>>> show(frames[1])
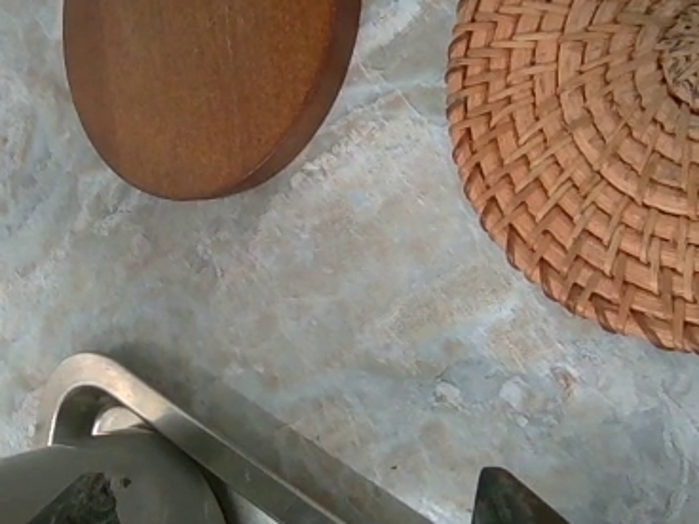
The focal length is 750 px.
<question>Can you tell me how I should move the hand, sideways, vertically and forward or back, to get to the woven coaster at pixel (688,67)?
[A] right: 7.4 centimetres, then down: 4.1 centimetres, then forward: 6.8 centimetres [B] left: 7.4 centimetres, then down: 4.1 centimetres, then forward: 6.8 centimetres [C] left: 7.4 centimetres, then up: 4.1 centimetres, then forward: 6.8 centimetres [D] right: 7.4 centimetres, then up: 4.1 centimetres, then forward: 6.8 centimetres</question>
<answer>[D] right: 7.4 centimetres, then up: 4.1 centimetres, then forward: 6.8 centimetres</answer>
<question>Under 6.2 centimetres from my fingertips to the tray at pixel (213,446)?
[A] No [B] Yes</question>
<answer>[A] No</answer>
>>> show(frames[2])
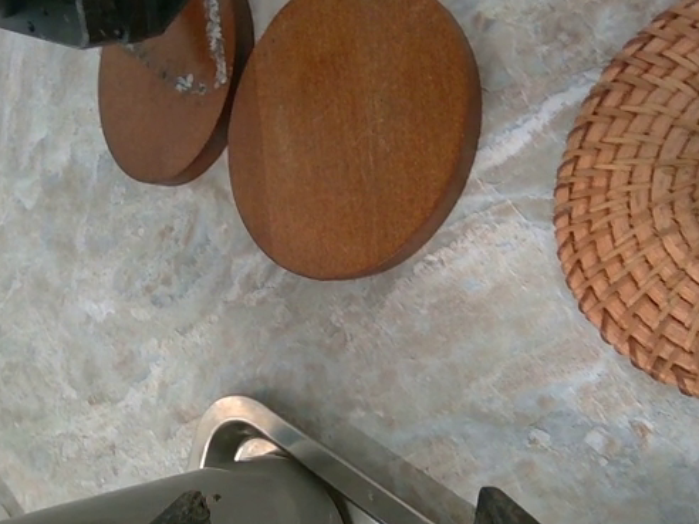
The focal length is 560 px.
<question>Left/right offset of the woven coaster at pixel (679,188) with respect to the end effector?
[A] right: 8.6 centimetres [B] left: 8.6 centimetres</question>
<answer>[A] right: 8.6 centimetres</answer>
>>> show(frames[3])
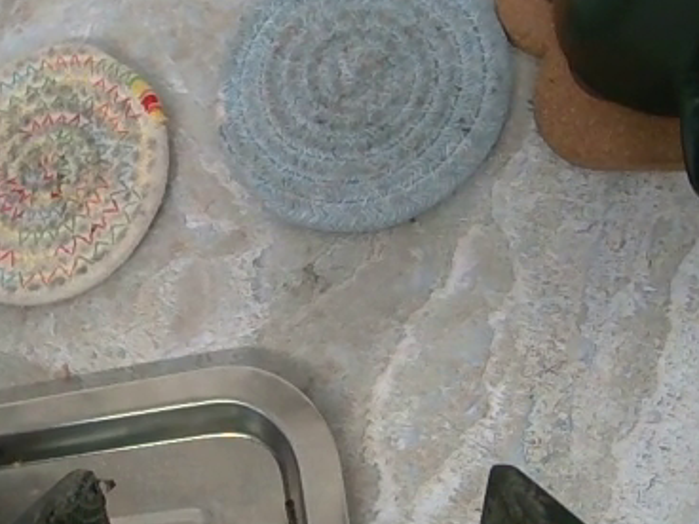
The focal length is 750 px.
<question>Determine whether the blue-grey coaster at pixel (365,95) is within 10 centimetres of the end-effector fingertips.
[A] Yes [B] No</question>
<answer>[B] No</answer>
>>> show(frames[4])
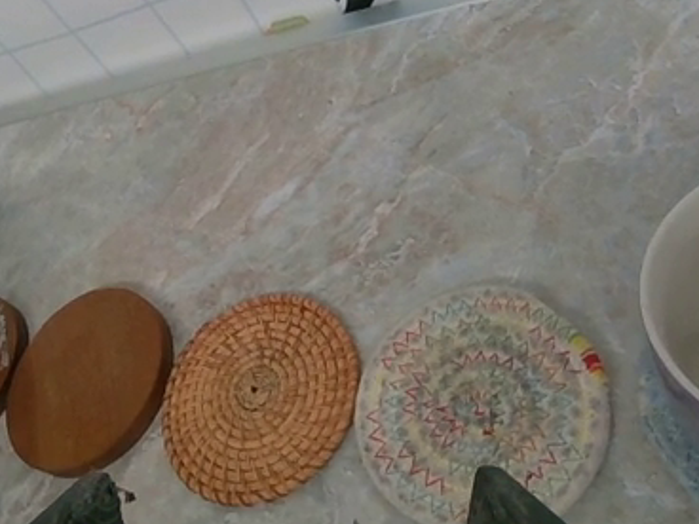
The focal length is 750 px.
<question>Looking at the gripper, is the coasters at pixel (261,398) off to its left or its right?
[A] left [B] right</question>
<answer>[A] left</answer>
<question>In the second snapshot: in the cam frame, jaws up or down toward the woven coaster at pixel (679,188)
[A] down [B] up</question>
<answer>[B] up</answer>
